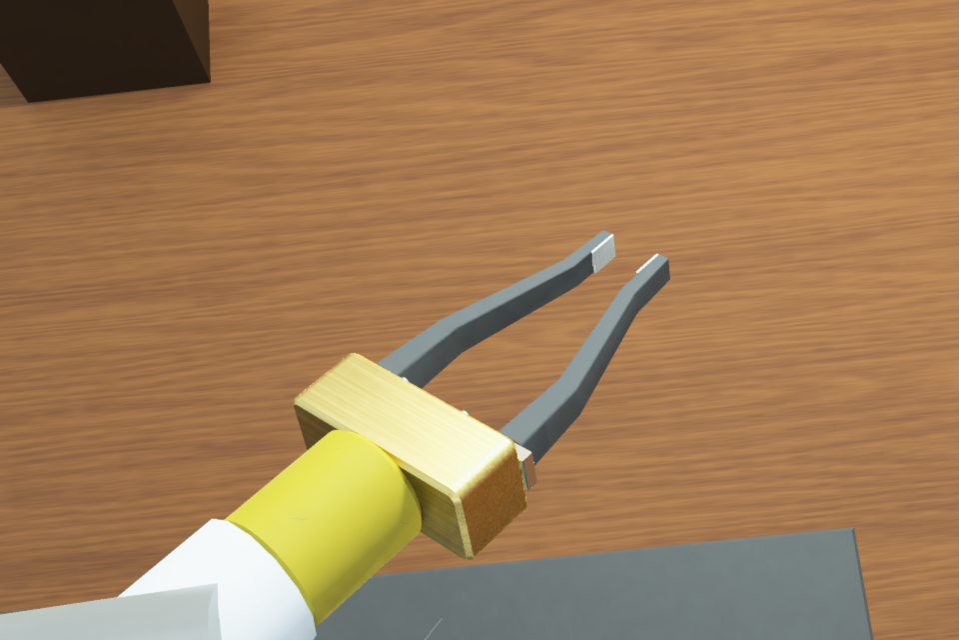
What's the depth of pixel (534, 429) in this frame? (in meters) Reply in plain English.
The camera sees pixel (534, 429) at a depth of 0.62 meters.
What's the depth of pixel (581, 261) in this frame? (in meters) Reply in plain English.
The camera sees pixel (581, 261) at a depth of 0.70 meters.
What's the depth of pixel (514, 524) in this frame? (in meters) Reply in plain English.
The camera sees pixel (514, 524) at a depth of 1.75 meters.
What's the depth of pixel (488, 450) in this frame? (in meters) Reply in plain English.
The camera sees pixel (488, 450) at a depth of 0.60 meters.
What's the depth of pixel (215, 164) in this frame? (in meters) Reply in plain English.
The camera sees pixel (215, 164) at a depth of 1.93 meters.
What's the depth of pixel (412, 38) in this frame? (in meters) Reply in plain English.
The camera sees pixel (412, 38) at a depth of 1.98 meters.
